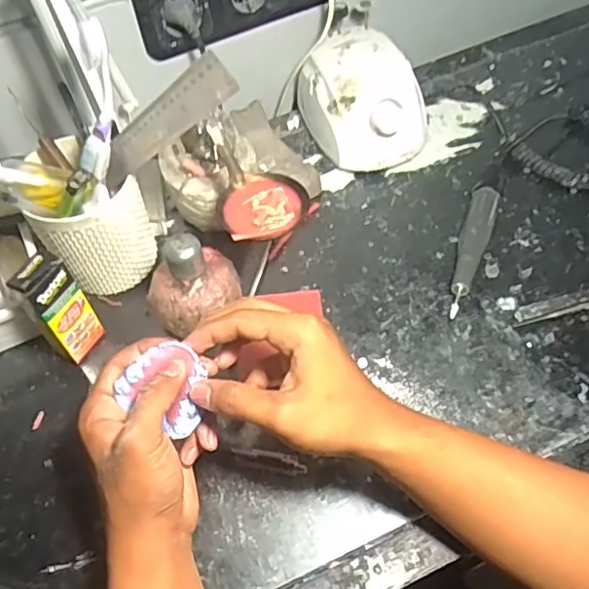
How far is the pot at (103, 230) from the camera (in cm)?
52.6
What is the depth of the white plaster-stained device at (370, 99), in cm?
62.1
